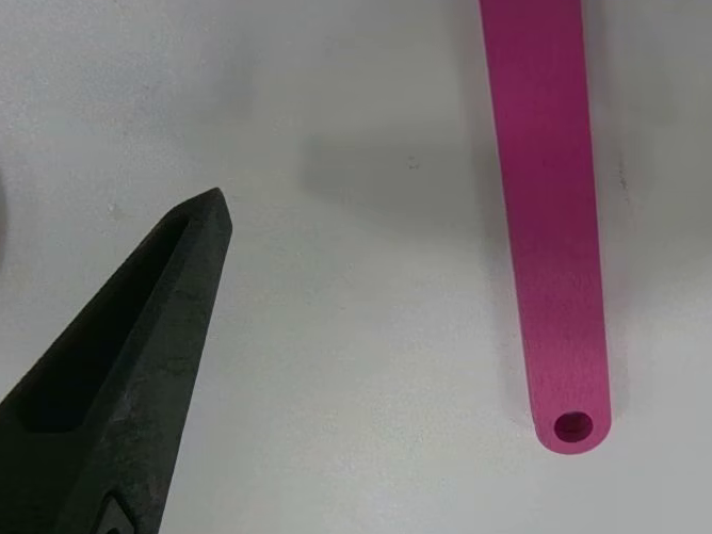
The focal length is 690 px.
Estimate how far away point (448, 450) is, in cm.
17.0
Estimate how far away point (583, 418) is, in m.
0.16
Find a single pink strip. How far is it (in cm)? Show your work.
Pixel: (541, 150)
Endpoints: (499, 161), (592, 152)
Span in the image = √((592 - 499)² + (161 - 152)²) = 93 px
Physical span ≈ 1.8 cm
Depth = focal length × physical span / span in the image = 690 × 1.8 / 93 = 13.4 cm
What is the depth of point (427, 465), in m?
0.17
